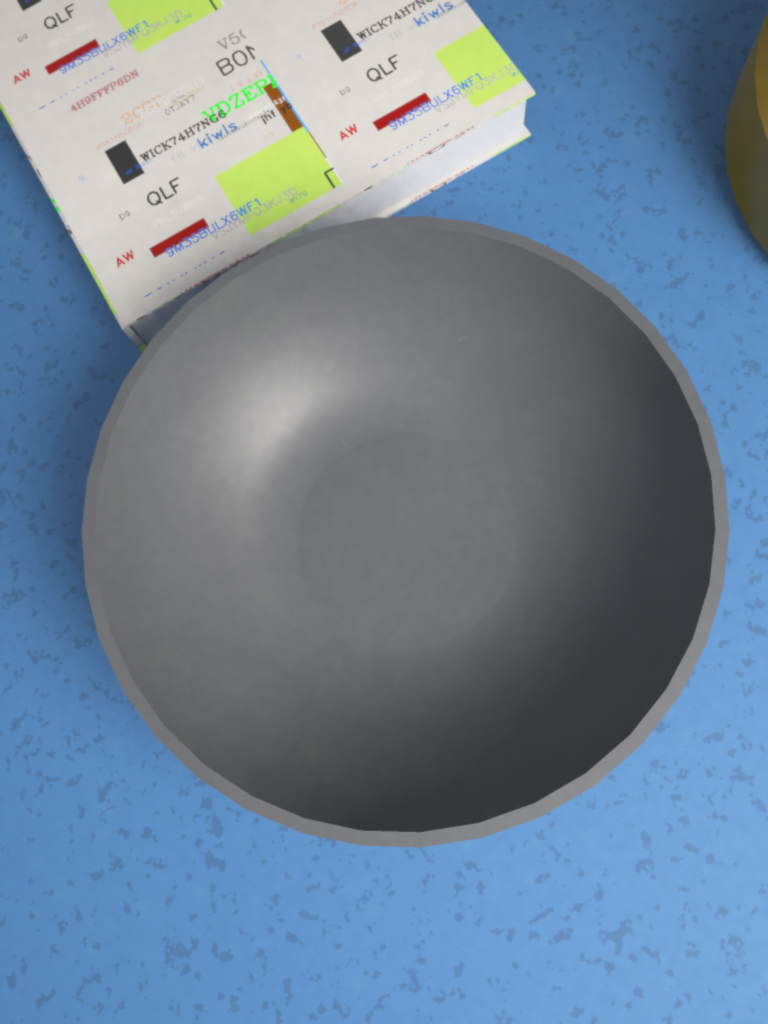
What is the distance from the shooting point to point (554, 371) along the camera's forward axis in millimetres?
227

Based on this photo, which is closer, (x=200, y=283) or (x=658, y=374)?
(x=658, y=374)

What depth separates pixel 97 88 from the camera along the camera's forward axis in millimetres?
261

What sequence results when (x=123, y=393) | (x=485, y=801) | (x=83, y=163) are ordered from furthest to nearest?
(x=83, y=163) → (x=123, y=393) → (x=485, y=801)

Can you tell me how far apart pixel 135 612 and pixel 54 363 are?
3.84 inches

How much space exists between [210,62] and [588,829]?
244 millimetres

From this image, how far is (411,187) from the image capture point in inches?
10.21

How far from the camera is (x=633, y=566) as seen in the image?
212mm

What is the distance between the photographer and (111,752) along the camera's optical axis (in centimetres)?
23.2

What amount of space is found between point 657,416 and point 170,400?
12.2 centimetres

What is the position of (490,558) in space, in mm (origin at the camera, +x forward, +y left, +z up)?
(231, -29, -13)

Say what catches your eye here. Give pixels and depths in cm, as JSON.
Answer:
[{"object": "bowl", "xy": [405, 531], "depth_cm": 23.5}]

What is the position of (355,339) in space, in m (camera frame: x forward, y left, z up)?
(0.237, 0.008, 0.048)

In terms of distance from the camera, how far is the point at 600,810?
21.8cm

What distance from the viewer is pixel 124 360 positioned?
0.851ft

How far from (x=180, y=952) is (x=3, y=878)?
0.170 feet

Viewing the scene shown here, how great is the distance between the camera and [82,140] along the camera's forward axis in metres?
0.26

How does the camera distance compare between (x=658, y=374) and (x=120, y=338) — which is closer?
(x=658, y=374)
